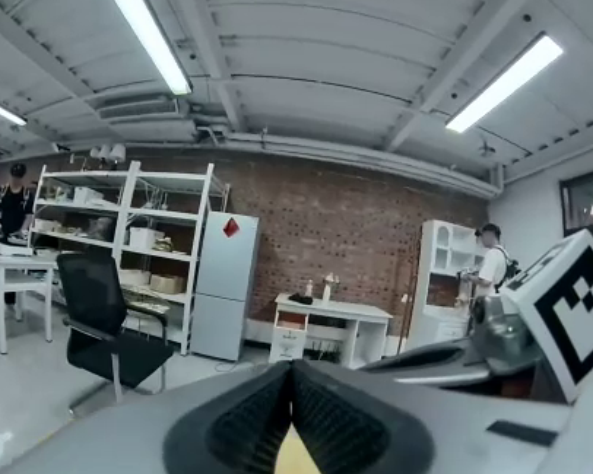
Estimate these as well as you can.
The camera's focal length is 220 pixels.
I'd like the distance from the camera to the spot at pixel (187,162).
Around 278.1 cm.
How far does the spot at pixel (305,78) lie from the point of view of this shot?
Around 192.3 cm.
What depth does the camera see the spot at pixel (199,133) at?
Around 257.3 cm.
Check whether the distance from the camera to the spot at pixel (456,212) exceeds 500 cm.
No.
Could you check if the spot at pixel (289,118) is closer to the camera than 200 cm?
No.
